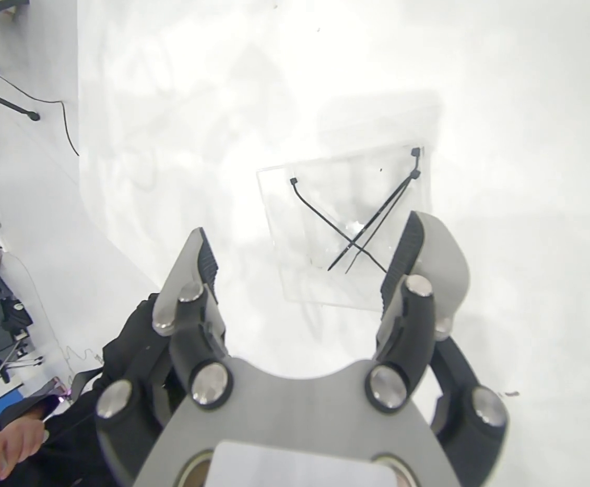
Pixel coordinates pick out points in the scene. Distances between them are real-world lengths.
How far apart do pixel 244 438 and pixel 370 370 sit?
33mm

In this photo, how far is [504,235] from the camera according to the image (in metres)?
0.13

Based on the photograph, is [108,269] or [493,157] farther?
[108,269]

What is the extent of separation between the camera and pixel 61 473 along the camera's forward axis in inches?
23.37

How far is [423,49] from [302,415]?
162 mm

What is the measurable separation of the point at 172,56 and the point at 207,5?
49mm

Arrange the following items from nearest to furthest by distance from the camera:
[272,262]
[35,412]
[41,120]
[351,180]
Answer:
1. [351,180]
2. [272,262]
3. [35,412]
4. [41,120]

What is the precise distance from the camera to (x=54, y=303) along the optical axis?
8.642ft

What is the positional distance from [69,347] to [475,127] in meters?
4.08

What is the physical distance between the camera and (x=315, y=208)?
0.17 meters

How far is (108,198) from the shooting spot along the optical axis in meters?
0.28

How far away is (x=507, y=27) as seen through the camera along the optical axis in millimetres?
93

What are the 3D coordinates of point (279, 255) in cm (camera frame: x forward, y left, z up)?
(20.4, 1.3, -0.9)

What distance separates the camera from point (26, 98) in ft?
4.82

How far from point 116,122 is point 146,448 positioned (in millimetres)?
281

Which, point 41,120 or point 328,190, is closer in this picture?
point 328,190

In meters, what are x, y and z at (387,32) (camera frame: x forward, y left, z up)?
(0.112, -0.050, 0.113)

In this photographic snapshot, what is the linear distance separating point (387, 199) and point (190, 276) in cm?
12.0

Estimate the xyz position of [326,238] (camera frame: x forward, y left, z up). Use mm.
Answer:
(177, -24, 6)

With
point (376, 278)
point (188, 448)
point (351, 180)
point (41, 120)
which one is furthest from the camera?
point (41, 120)

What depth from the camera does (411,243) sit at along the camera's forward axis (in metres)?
0.09

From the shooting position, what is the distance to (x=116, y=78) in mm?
208
